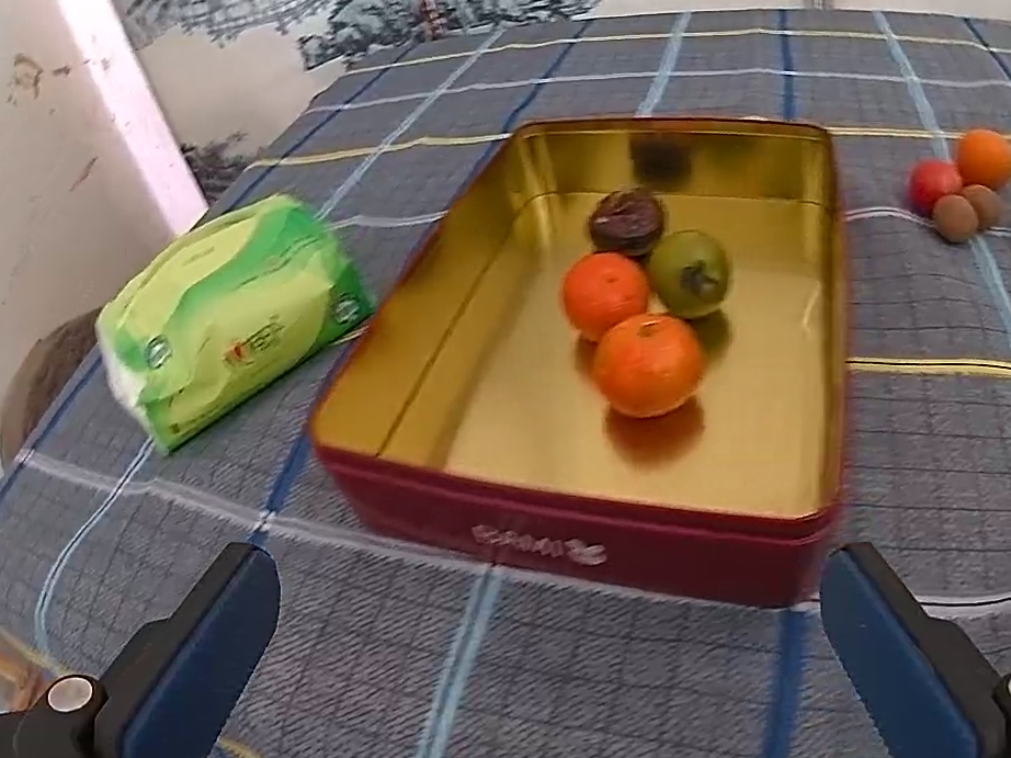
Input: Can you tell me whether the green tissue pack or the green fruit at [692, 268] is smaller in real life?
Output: The green fruit
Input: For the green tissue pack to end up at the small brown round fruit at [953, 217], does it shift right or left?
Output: Right
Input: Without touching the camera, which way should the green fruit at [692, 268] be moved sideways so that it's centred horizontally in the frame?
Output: Left
